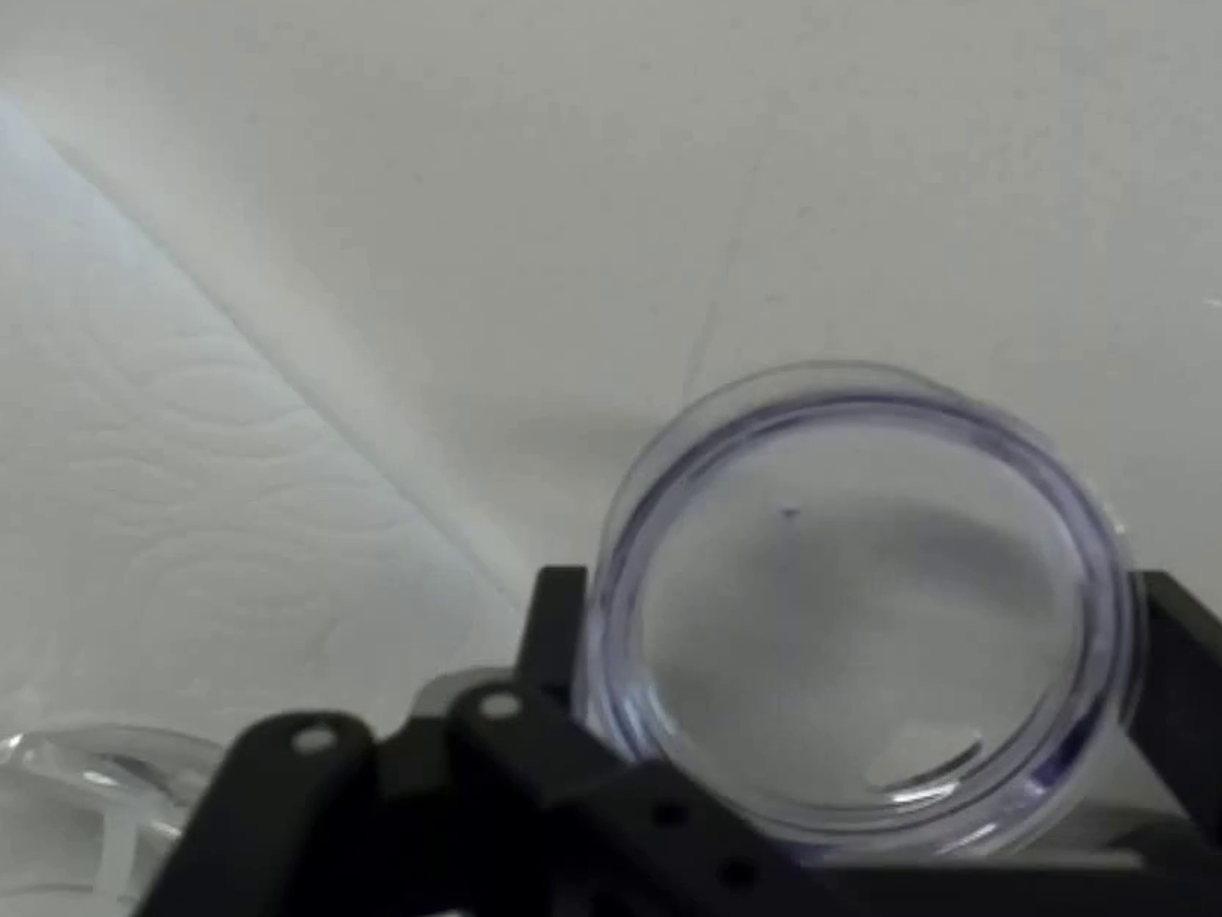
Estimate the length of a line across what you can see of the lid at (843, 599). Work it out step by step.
Physical size: about 8.2 cm
Edge pixels: (627, 481), (1093, 736)
Apparent size = sqrt((1093 - 627)^2 + (736 - 481)^2) = 531 px
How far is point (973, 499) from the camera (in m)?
0.19
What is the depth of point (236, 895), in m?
0.09
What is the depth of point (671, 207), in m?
0.18
